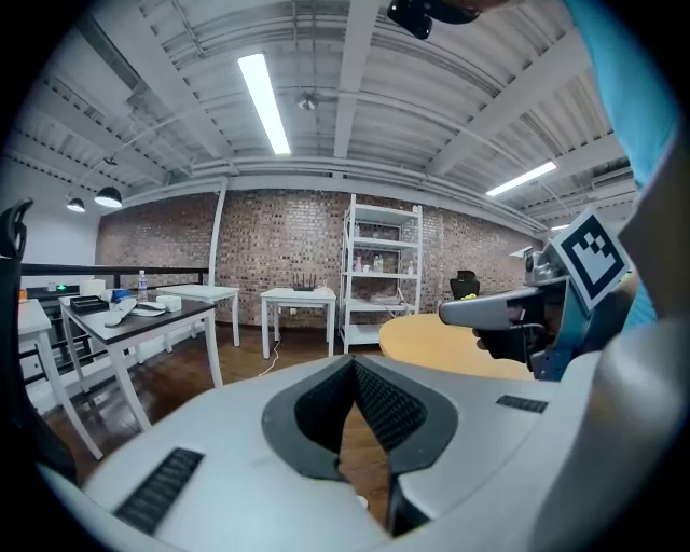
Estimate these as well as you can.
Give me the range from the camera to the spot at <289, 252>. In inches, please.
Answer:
About 98.1 in.
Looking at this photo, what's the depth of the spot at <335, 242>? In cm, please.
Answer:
About 259.1 cm.
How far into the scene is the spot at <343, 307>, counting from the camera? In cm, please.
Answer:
About 252.1 cm.
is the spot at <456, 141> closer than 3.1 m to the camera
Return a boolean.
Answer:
True
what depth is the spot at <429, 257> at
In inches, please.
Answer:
About 111.9 in.
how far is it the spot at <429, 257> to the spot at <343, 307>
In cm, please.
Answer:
About 181.8 cm.
